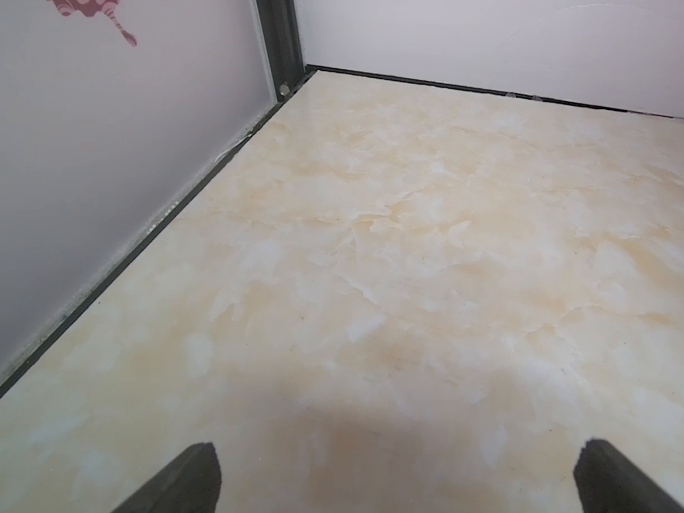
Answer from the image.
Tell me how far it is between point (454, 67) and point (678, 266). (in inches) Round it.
Roughly 12 inches in a straight line.
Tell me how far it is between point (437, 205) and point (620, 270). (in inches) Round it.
Roughly 5 inches in a straight line.
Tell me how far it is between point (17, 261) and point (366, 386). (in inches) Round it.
Roughly 9 inches in a straight line.
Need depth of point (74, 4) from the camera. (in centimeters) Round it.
27 centimeters from the camera.
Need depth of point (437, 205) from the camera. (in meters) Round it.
I'd say 0.27 meters.
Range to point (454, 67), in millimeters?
Around 409 millimeters.
